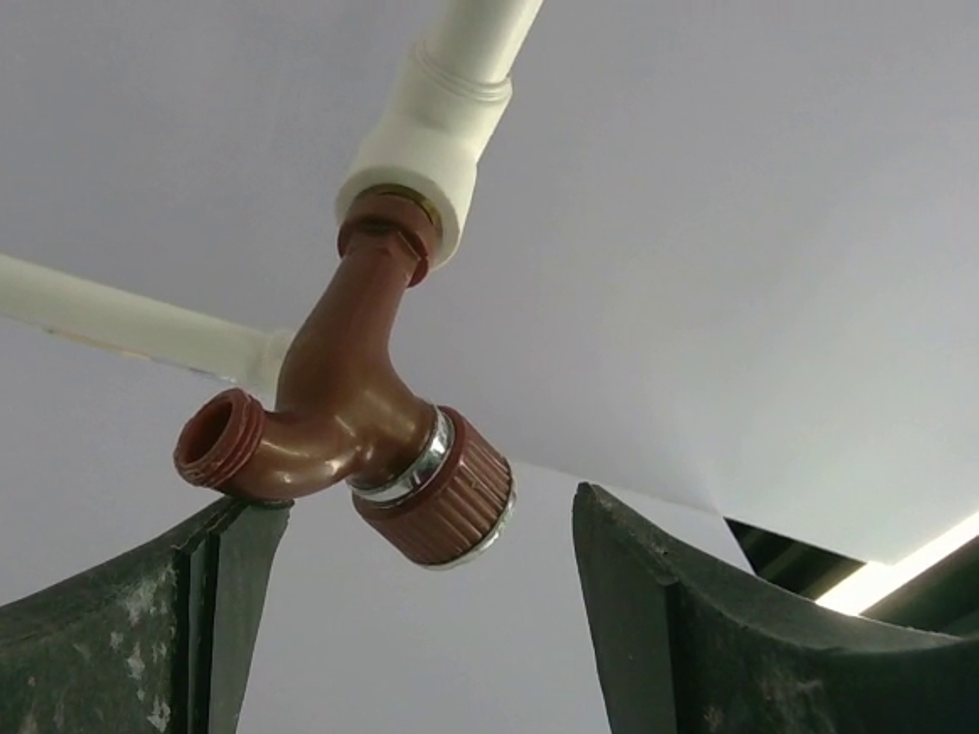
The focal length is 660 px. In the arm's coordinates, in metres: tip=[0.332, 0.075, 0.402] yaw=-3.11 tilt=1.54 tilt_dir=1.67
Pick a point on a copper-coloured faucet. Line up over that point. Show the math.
Copper-coloured faucet: at (347, 423)
Spot straight below the gripper: (334, 476)
Gap right in the image ≈ 0.008 m
Gap up in the image ≈ -0.009 m (measured parallel to the ground, though from here the point appears above the landing spot)
Image right, in the arm's axes = (cos(yaw), sin(yaw)) = (cos(-3.11), sin(-3.11)) = (-1.000, -0.032)
Image up, in the arm's axes = (-sin(yaw), cos(yaw)) = (0.032, -1.000)
Move = gap right * image right + gap up * image up = 0.008 * (-1.000, -0.032) + (-0.009) * (0.032, -1.000) = (-0.008, 0.009) m
New position = tip + move = (0.332, 0.075) + (-0.008, 0.009) = (0.324, 0.084) m
Length of the move = sqrt((-0.008)^2 + 0.009^2) = 0.012 m
Lined up to begin with (within 0.02 m)? 0.012 < 0.02, so yes
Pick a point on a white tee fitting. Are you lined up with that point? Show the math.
White tee fitting: at (415, 142)
Spot straight below the gripper: (334, 476)
Gap right in the image ≈ 0.036 m
Gap up in the image ≈ -0.095 m (measured parallel to the ground, though from here the point appears above the landing spot)
Image right, in the arm's axes = (cos(yaw), sin(yaw)) = (cos(-3.11), sin(-3.11)) = (-1.000, -0.032)
Image up, in the arm's axes = (-sin(yaw), cos(yaw)) = (0.032, -1.000)
Move = gap right * image right + gap up * image up = 0.036 * (-1.000, -0.032) + (-0.095) * (0.032, -1.000) = (-0.039, 0.094) m
New position = tip + move = (0.332, 0.075) + (-0.039, 0.094) = (0.293, 0.169) m
Length of the move = sqrt((-0.039)^2 + 0.094^2) = 0.102 m
Lined up (within 0.02 m)? 0.102 >= 0.02, so no
